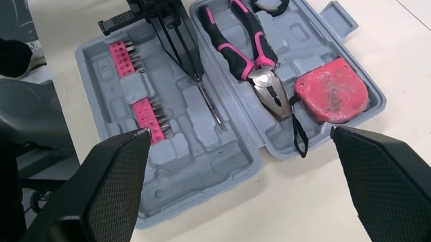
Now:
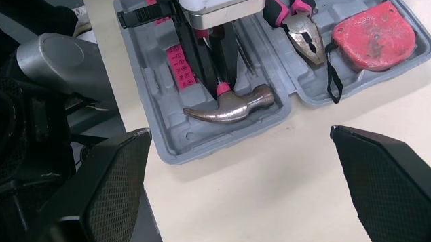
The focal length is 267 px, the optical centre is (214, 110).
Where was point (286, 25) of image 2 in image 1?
[251, 79]
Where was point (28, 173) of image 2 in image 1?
out of view
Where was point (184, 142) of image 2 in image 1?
[153, 201]
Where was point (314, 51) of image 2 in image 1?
[279, 104]
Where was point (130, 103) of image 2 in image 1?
hidden
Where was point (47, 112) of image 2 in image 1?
out of view
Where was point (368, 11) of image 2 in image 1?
[325, 66]
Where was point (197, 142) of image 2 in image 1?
[167, 202]
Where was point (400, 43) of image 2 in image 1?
[355, 97]
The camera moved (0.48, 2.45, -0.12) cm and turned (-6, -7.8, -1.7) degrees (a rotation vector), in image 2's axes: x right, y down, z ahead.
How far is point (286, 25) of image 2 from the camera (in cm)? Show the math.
Match in image 1: (251, 79)
Lens distortion: small
Corrected for the turn = (251, 79) rotated by (6, 7.8, 1.7) degrees = (291, 51)
Shift in y = 51 − 25 = 26 px
Pixels from centre = 51 − 110 = -59 px
Depth = (focal length × move down − pixels from centre × move ahead) / shift = (267 × 2.45 − (-59) × (-0.12)) / 26 = (654.15 − 7.08) / 26 = 647.07 / 26 = 24.9 cm
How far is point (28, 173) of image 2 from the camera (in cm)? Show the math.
Match in image 1: out of view, so can't triangulate
Estimated depth ≈ 29.4 cm
